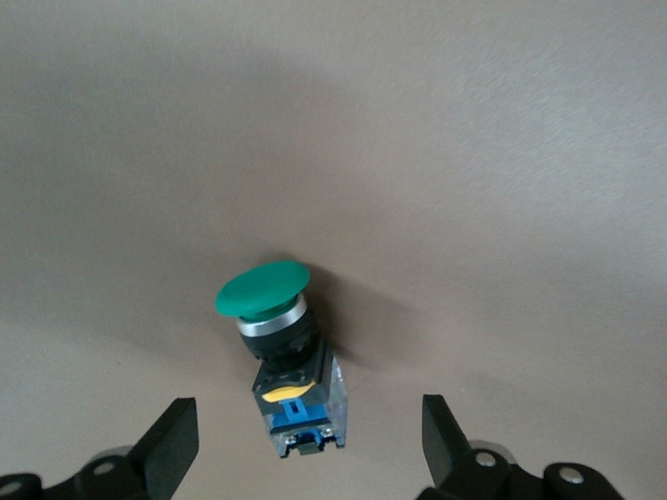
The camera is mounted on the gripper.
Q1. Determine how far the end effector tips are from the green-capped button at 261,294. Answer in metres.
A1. The gap is 0.052m.

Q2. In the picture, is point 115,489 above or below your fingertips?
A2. In the picture, point 115,489 is below the fingertips.

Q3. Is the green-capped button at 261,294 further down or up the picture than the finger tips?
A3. In the picture, the green-capped button at 261,294 appears further up.

